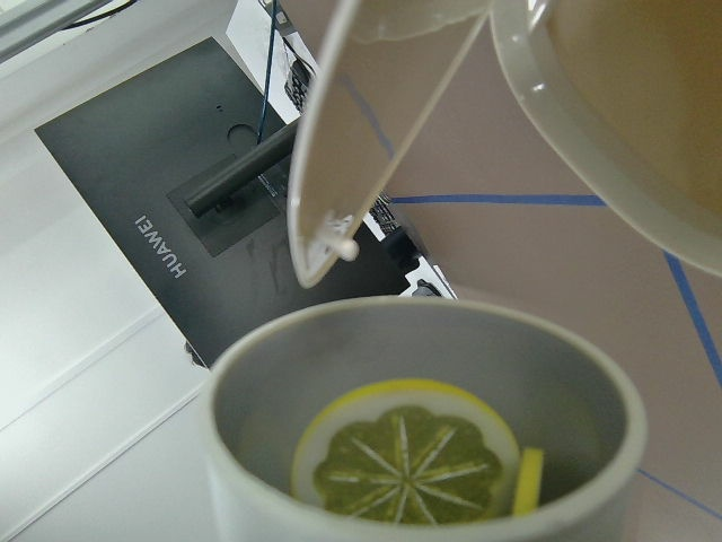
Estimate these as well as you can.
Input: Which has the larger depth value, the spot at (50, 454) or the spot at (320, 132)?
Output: The spot at (50, 454)
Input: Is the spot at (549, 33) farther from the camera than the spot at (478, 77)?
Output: No
